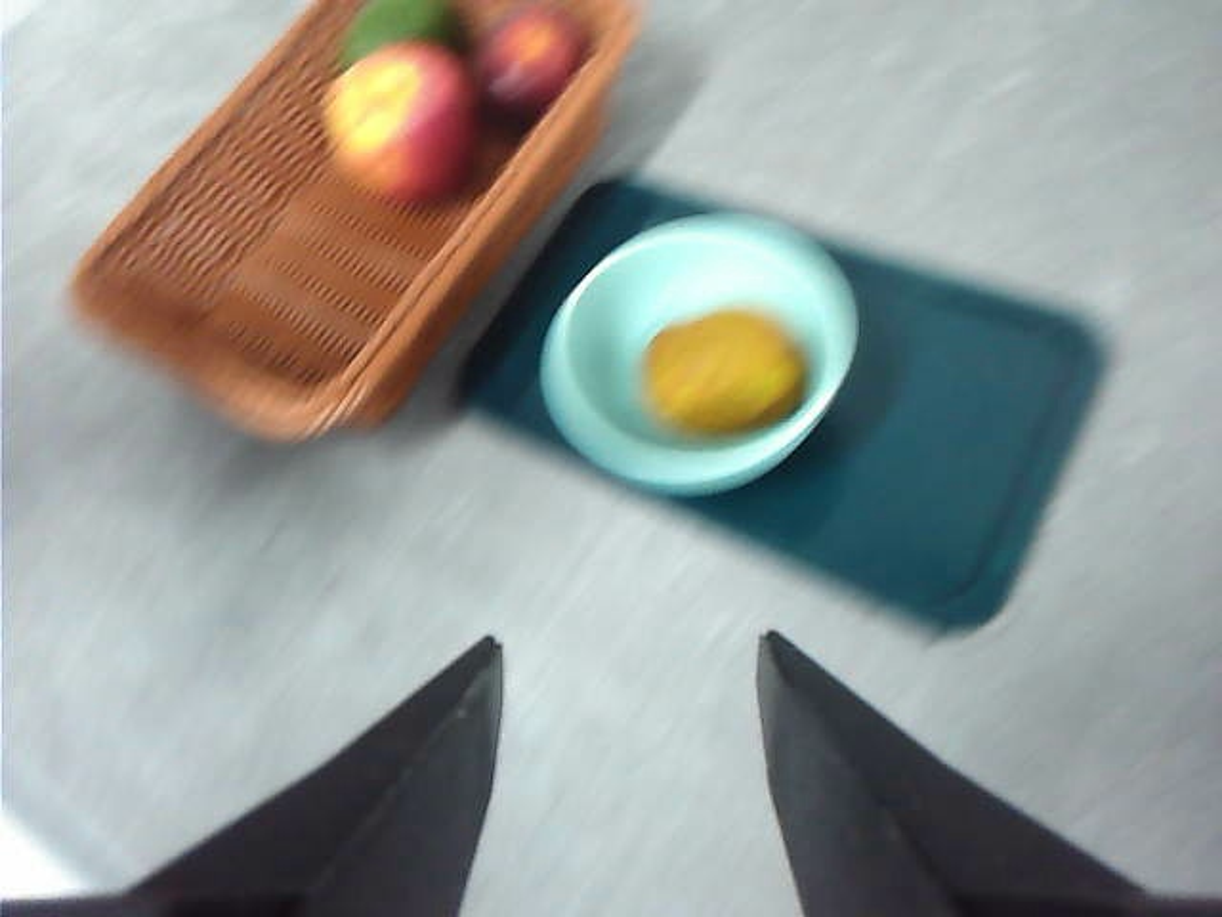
**Question:** Hey, could you tell me where the brown-yellow fruit sits relative to the gripper camera? Give me x, y, z in inches, with the axes defined as x right, y down, z forward.
**Answer:** (1.6, -1.3, 13.7)

